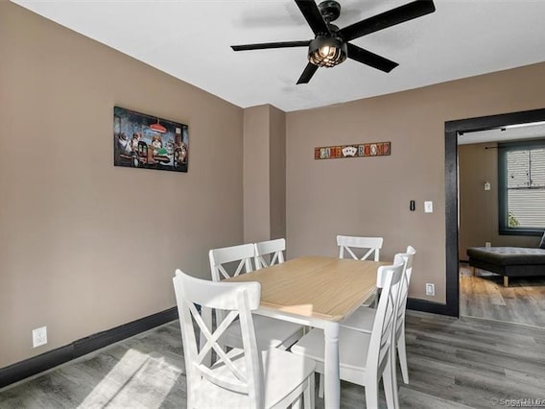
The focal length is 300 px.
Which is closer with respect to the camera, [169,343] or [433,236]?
[169,343]

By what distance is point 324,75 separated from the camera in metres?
3.01

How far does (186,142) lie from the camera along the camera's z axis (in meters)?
3.26

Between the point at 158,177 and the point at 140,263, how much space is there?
0.83 metres

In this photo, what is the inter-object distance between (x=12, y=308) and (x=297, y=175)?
10.2 feet

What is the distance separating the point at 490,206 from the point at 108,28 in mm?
6616

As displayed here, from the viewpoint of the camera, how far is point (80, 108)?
7.91 ft

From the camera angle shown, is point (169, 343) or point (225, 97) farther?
point (225, 97)

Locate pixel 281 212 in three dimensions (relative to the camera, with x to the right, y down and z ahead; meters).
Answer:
(0.13, 0.11, 4.13)

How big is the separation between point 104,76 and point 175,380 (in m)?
2.40

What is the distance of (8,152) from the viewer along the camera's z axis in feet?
6.67

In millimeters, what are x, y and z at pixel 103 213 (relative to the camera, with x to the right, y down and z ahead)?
(-1377, 75, 2540)

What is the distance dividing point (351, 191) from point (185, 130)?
2.05m

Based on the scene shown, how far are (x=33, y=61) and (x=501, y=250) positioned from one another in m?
6.13

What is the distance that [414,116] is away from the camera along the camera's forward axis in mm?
3325

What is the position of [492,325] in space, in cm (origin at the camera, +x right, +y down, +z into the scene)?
(212, 117, 285)

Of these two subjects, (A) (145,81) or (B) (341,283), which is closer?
(B) (341,283)

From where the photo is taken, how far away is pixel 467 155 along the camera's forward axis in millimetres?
5960

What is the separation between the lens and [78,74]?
240cm

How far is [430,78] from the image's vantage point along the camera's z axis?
120 inches

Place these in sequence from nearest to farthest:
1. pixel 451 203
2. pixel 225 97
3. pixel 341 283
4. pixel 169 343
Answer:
pixel 341 283
pixel 169 343
pixel 451 203
pixel 225 97

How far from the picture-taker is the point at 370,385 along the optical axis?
4.49 feet

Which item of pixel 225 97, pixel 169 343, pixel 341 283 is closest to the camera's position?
pixel 341 283
